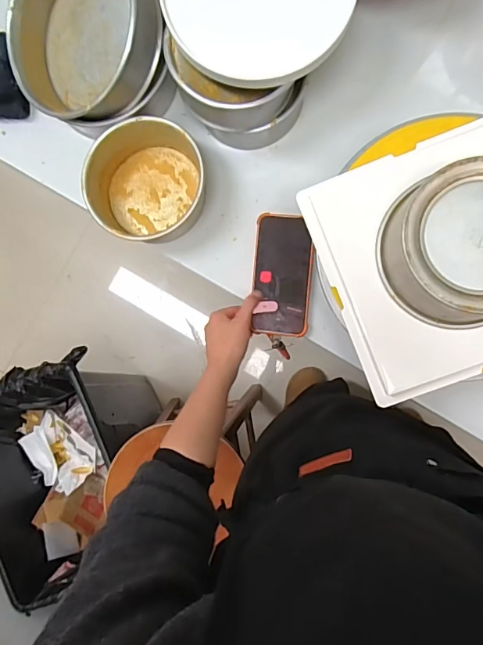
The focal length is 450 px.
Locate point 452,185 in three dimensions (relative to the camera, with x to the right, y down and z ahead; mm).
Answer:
(194, -126, 412)

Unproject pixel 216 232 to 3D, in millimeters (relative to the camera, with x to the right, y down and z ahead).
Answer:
(-35, -129, 642)

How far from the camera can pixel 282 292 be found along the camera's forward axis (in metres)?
0.61

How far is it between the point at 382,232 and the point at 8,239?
1.44 m

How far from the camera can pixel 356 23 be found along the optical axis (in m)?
0.62

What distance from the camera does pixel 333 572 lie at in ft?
0.75

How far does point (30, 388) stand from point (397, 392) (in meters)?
0.78

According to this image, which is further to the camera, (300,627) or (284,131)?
(284,131)

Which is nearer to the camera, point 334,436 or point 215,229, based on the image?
point 334,436

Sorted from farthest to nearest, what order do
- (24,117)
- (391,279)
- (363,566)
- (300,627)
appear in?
(24,117) > (391,279) > (363,566) > (300,627)

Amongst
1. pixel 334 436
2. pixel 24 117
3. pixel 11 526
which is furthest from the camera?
pixel 11 526

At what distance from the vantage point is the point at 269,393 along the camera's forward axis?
4.737 ft

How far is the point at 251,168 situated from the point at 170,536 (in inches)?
18.96

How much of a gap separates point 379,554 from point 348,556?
0.056ft

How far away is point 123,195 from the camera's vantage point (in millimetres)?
652

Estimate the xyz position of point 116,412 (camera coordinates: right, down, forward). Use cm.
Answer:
(-29.5, 21.1, 105.4)

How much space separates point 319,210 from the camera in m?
0.50

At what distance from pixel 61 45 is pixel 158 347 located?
1.01 m

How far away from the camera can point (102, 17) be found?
22.95 inches

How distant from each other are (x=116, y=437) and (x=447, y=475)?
73.9 cm

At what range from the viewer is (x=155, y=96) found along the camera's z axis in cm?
61.7

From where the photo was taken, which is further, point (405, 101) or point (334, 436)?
point (405, 101)

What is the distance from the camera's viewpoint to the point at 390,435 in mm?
501
